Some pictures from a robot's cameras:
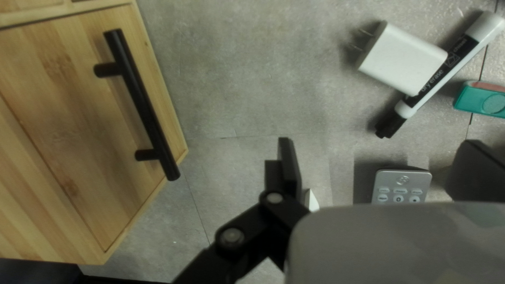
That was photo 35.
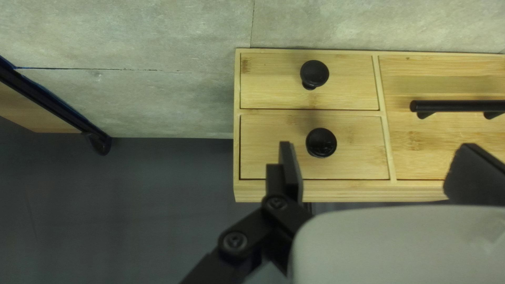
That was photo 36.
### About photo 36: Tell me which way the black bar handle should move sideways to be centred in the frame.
left

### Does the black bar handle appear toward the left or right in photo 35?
left

